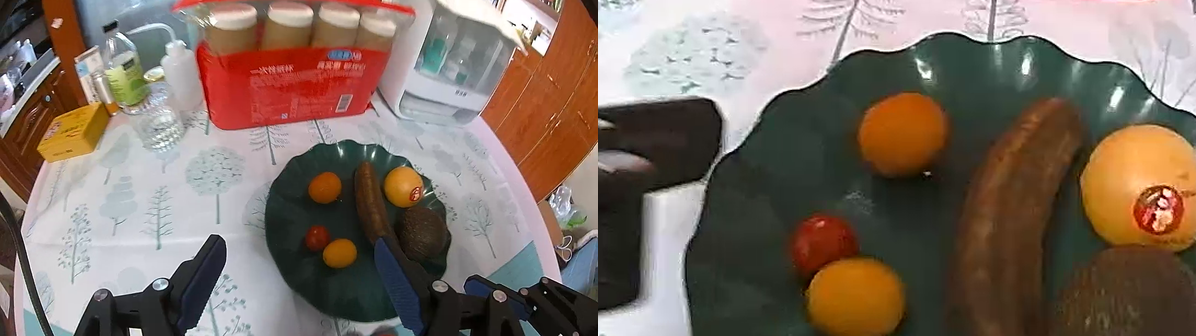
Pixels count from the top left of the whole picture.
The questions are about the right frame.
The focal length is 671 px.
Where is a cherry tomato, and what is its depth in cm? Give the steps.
Pixel: (823, 242)
Edge pixels: (790, 255), (850, 228)
Size in the image = sqrt((850 - 790)^2 + (255 - 228)^2) = 66 px
Real size: about 2.7 cm
Depth = focal length * real size / size in the image = 671 * 2.7 / 66 = 27.4 cm
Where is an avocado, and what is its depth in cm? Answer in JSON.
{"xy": [1128, 332], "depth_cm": 19.9}
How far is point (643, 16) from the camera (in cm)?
41.4
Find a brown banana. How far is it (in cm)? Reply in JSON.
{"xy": [1010, 231], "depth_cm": 24.2}
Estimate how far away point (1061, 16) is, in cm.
37.5
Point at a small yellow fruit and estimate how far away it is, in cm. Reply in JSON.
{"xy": [856, 299], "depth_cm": 24.4}
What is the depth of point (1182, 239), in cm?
24.3
